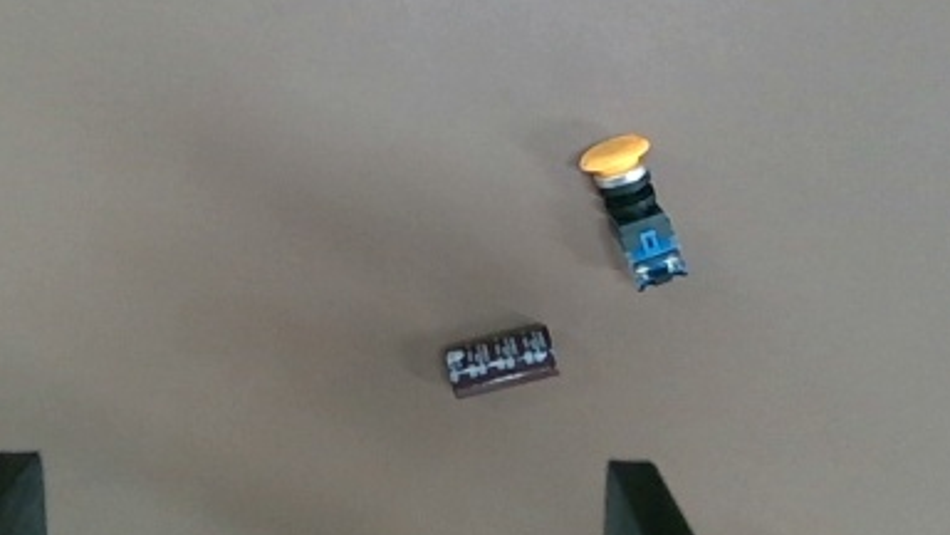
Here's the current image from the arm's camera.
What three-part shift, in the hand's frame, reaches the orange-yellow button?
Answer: right by 13.1 cm; up by 0.7 cm; forward by 35.4 cm
